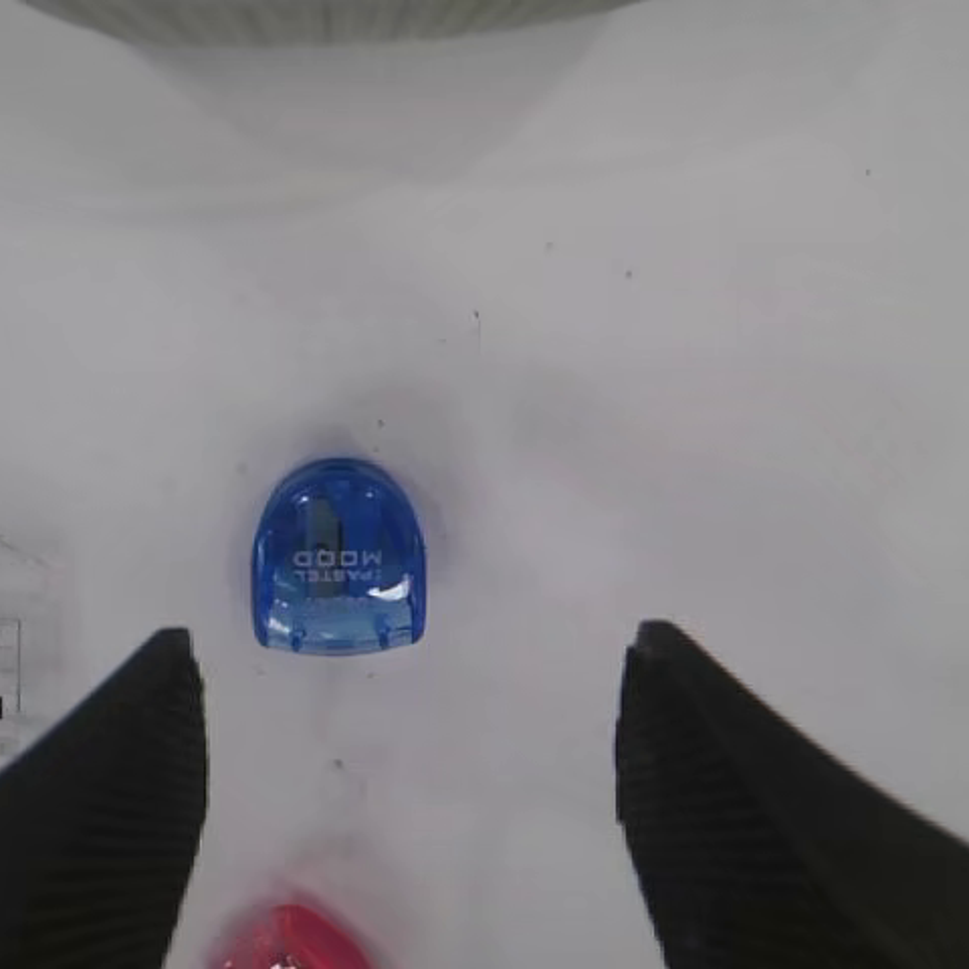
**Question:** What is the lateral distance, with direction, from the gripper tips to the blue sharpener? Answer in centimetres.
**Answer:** 1.2 centimetres left

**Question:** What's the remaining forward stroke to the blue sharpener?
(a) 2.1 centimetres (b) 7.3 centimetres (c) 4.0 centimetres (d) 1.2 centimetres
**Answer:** b

